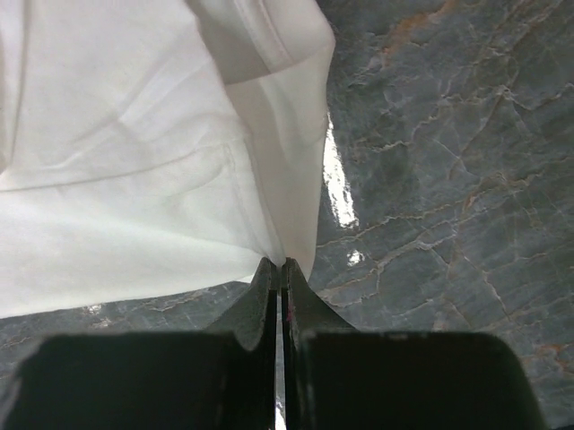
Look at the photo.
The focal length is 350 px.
<question>Could you estimate how far pixel [129, 404] is from the camera? No need to be exact.</question>
<answer>around 3 cm</answer>
<question>Could you estimate how far pixel [428, 18] is from the camera? No need to be exact.</question>
<answer>around 15 cm</answer>
<question>Could you estimate how far pixel [37, 276] is from the camera? No need to be exact.</question>
<answer>around 18 cm</answer>
<question>Could you estimate how far pixel [552, 88] is from the camera? No need to be exact.</question>
<answer>around 16 cm</answer>
<question>Could you estimate how far pixel [375, 23] is from the camera? No need to be exact.</question>
<answer>around 15 cm</answer>
<question>Could you estimate how far pixel [225, 75] is from the camera? No need to be exact.</question>
<answer>around 15 cm</answer>
<question>Along the viewing direction, how far away is pixel [452, 327]? No need to be exact.</question>
<answer>around 21 cm</answer>
